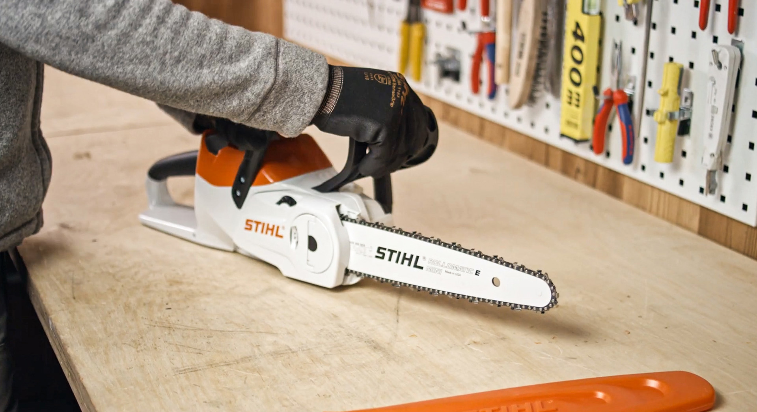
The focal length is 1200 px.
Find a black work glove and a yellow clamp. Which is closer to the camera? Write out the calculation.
Black work glove: at (378, 118), depth ≈ 146.8 cm
Yellow clamp: at (668, 112), depth ≈ 165.2 cm
Depths: 146.8 < 165.2
Closer: black work glove
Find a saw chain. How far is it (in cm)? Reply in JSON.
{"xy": [460, 250], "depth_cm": 145.2}
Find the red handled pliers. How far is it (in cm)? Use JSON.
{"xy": [621, 108], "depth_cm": 173.4}
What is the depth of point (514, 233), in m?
1.736
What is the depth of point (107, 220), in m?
1.806
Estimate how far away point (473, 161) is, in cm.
204.8
